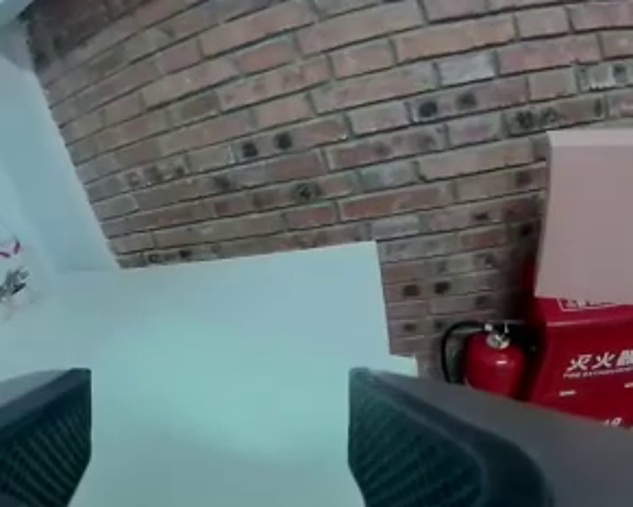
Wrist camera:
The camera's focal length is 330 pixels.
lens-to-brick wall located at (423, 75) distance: 58.7 cm.
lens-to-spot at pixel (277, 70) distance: 59.2 cm.
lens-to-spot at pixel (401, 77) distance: 59.1 cm.
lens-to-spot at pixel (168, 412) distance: 31.3 cm.
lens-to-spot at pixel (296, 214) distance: 74.5 cm.
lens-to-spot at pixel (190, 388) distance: 34.0 cm.
